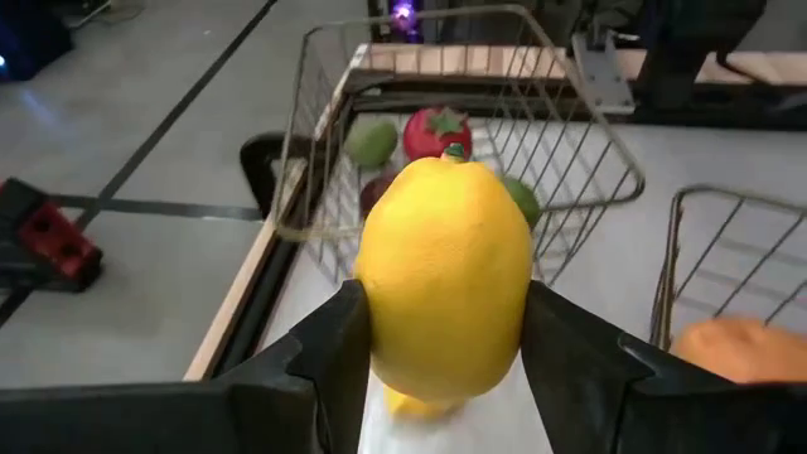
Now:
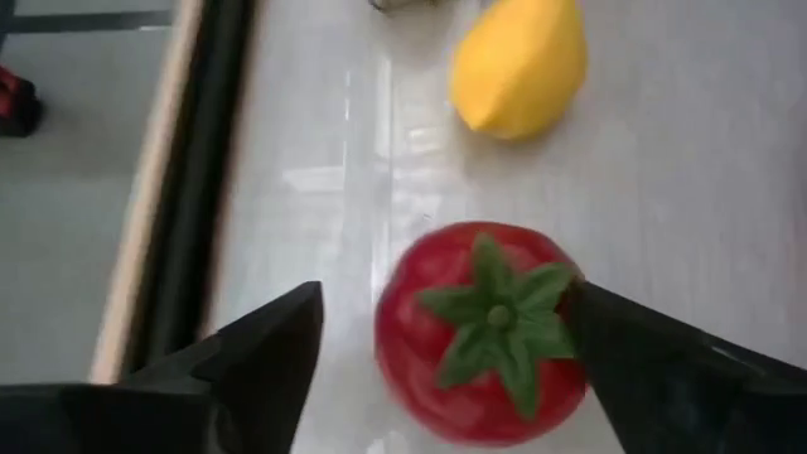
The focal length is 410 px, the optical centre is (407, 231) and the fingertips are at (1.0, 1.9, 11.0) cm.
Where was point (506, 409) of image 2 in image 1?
out of view
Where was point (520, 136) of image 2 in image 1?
[435, 411]
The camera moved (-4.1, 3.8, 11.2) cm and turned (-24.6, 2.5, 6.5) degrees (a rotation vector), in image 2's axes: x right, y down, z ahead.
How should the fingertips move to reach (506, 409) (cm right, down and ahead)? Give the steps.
In image 1: out of view, so can't triangulate
Depth by eye ≈ 9.9 cm
Right of the camera = (x − centre x) × depth / focal length = (506 − 407) × 9.9 / 410 = 2.4 cm
Down from the camera = (y − centre y) × depth / focal length = (409 − 231) × 9.9 / 410 = 4.3 cm
Offset = (right, down, depth) − fingertips = (2.4, 4.3, 9.9) − (1.0, 1.9, 11.0) = (1.4, 2.4, -1.1) cm
Between the fingers? no
